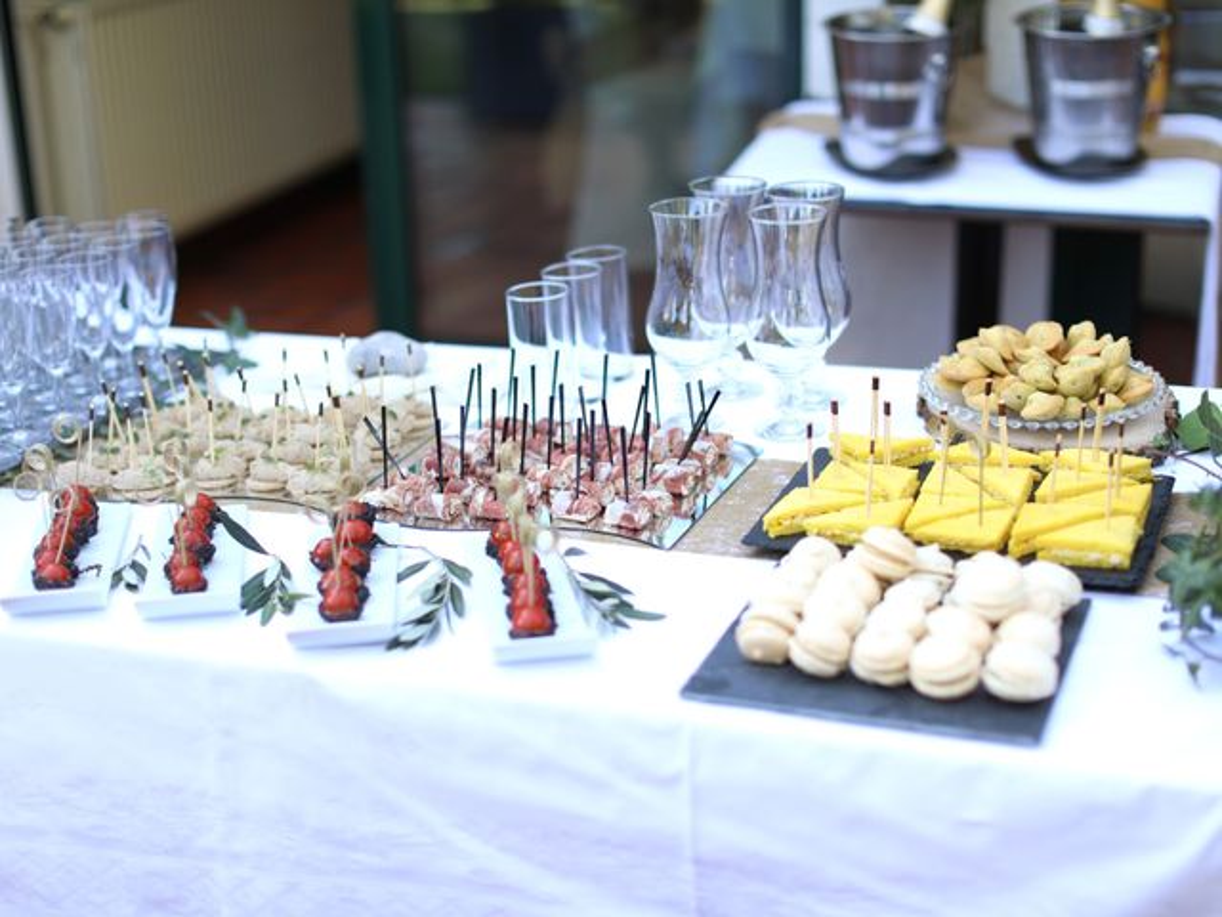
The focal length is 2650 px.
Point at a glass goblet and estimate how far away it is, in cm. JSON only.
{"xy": [789, 304], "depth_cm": 214.0}
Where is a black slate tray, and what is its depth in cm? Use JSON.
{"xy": [1085, 575], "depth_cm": 187.9}
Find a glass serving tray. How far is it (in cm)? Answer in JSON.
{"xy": [598, 526], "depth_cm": 201.9}
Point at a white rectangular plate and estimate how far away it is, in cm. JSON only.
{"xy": [375, 606], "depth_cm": 188.5}
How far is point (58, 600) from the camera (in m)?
1.934
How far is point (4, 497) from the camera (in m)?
2.177
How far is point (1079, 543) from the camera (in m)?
1.881
